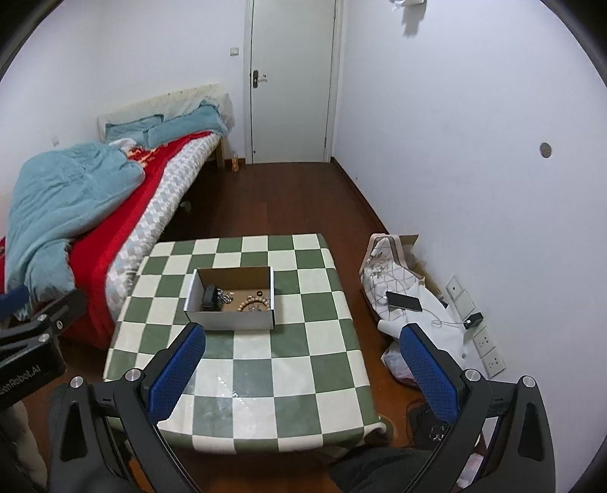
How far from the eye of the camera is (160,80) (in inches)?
59.99

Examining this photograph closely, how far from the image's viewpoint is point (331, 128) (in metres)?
2.236

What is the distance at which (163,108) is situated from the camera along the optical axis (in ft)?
5.532

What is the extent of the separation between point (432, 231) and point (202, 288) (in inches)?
38.04

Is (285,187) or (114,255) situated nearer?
(114,255)

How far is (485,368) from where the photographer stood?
0.590 meters

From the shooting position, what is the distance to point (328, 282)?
23.08 inches

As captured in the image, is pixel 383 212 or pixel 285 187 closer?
pixel 383 212

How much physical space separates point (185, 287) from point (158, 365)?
1.750 ft

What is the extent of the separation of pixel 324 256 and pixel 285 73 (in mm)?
2120

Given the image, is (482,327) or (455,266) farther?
(455,266)

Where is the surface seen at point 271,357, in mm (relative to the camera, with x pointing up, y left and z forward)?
(-196, 60, 431)

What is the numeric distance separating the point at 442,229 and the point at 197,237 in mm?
1386

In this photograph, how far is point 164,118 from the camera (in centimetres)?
173.2

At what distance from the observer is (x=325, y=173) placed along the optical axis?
2.257 meters

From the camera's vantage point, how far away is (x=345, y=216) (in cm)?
167.1

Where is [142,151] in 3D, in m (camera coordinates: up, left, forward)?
(0.895, 1.341, 1.480)
